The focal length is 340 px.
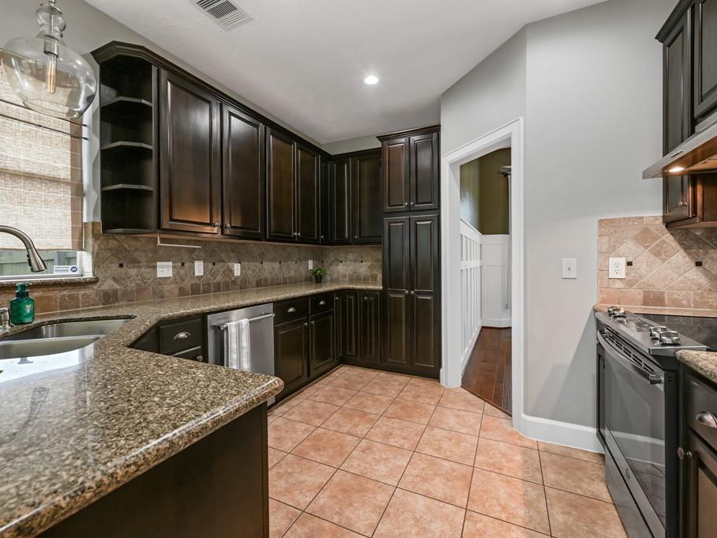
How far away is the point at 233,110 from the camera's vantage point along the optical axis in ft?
9.15

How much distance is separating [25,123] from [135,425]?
7.46 ft

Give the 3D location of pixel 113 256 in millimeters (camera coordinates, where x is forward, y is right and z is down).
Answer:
(2275, -1685, -87)

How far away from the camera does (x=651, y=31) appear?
2049 mm

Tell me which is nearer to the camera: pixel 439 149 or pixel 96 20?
pixel 96 20

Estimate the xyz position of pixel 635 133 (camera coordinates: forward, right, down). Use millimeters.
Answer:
(2089, 1687, -825)

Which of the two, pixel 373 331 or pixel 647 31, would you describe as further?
pixel 373 331

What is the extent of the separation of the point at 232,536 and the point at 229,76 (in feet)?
10.8

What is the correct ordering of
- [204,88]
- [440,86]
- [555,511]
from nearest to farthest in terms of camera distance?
[555,511] → [204,88] → [440,86]

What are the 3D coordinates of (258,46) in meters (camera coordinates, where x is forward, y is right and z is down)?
(2.52, -0.76, -1.68)

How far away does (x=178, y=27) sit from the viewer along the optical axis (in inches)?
90.6

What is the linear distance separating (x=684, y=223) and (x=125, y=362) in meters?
2.63

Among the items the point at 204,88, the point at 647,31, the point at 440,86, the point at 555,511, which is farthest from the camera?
the point at 440,86

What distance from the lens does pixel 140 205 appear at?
2234mm

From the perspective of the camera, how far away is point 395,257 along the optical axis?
11.7 ft

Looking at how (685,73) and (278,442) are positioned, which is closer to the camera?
(685,73)

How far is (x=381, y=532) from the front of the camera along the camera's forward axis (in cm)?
155

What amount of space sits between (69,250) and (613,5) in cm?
373

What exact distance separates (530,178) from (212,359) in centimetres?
249

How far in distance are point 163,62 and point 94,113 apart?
569 mm

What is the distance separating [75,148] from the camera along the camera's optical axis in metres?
2.12

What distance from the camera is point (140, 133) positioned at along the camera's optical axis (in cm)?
222

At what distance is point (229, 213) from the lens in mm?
2762
